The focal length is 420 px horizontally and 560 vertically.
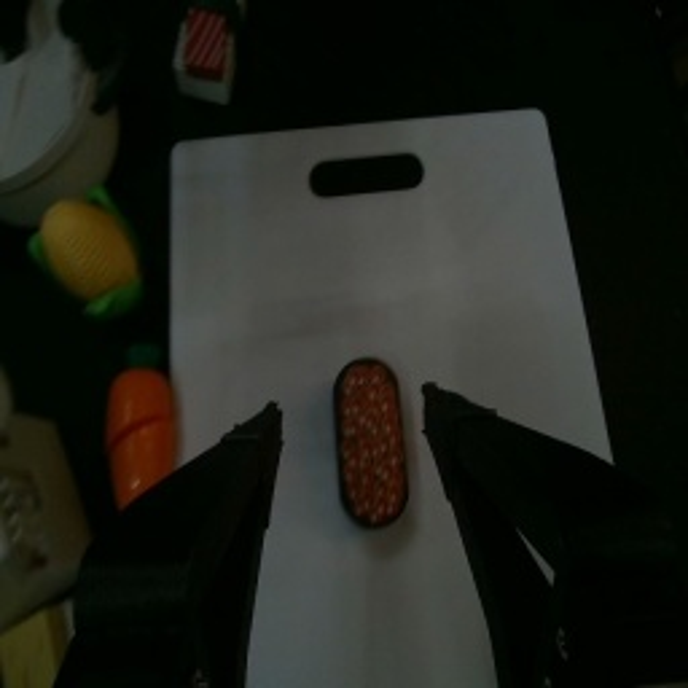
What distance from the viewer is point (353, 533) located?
208 millimetres

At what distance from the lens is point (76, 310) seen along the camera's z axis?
0.228 meters

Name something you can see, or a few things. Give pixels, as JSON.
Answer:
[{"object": "white cutting board", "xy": [374, 270]}, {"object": "salmon roe sushi", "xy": [369, 442]}]
